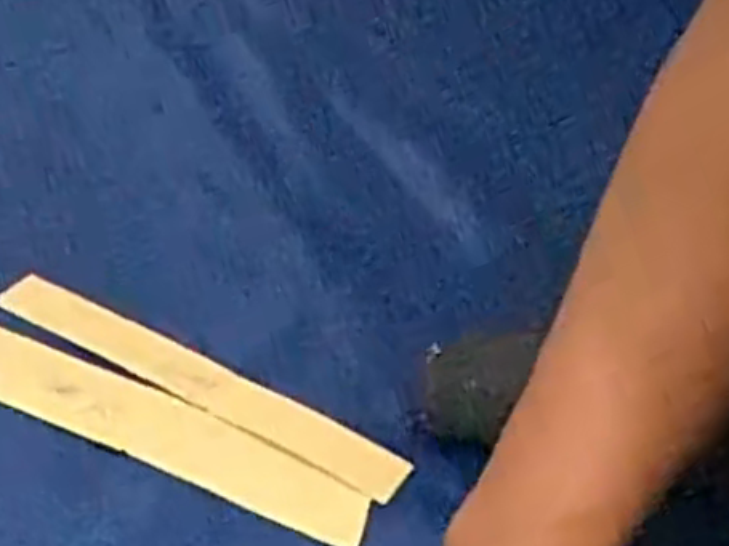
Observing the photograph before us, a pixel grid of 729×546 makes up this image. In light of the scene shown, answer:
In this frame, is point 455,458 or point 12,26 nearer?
point 455,458

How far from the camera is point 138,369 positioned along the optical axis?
0.554 metres

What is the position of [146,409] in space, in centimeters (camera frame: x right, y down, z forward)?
(-11.1, 7.0, 53.7)

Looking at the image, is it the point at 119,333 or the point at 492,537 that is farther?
the point at 119,333

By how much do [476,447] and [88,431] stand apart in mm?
197

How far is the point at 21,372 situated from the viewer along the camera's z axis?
54.2 cm

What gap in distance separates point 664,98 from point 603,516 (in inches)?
5.45

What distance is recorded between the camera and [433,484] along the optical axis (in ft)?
1.753

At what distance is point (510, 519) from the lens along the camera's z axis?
0.360m

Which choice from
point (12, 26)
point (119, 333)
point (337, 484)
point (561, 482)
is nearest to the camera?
point (561, 482)

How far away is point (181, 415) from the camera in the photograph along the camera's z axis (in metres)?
0.539

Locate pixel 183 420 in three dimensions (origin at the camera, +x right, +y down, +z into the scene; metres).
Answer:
(-0.092, 0.075, 0.536)

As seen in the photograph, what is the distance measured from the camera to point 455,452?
544 millimetres

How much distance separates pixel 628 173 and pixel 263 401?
25.0 cm

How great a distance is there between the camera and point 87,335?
571 millimetres

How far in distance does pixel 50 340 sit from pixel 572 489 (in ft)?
1.058

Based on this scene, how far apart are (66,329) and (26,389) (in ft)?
0.164

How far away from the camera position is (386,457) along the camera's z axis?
0.532 meters

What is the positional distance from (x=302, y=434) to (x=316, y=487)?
0.104 ft

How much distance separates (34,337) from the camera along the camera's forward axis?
567 millimetres

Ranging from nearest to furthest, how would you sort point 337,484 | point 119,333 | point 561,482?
point 561,482, point 337,484, point 119,333

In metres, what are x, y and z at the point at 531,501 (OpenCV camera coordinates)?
(0.056, 0.077, 0.358)

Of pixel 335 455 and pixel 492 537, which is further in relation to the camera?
pixel 335 455
